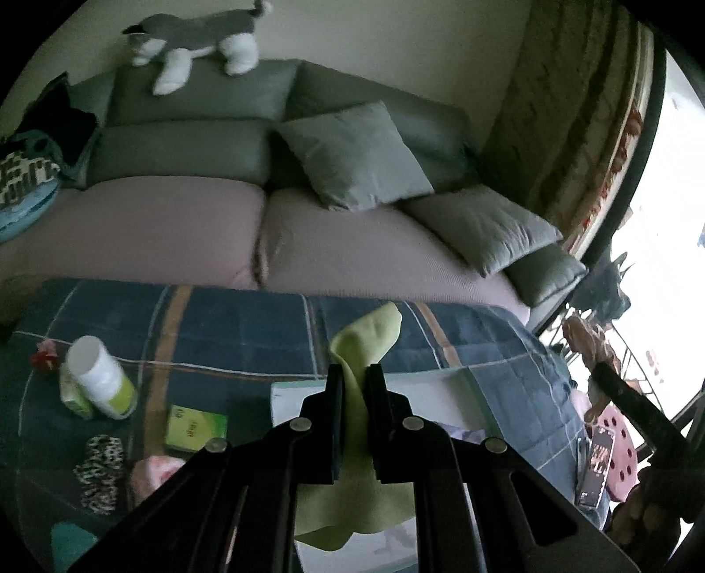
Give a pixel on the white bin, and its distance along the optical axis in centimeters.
(440, 396), 35cm
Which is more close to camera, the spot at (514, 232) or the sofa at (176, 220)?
Comparing the spot at (514, 232) with the sofa at (176, 220), the nearer to the camera is the sofa at (176, 220).
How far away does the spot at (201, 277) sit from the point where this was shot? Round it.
Relative to the camera, the spot at (201, 277) sits at a depth of 42cm.
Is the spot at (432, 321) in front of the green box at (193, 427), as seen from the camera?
No
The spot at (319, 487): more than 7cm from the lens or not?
Yes
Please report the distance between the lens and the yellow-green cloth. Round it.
Measured from the camera, the yellow-green cloth is 14cm away.
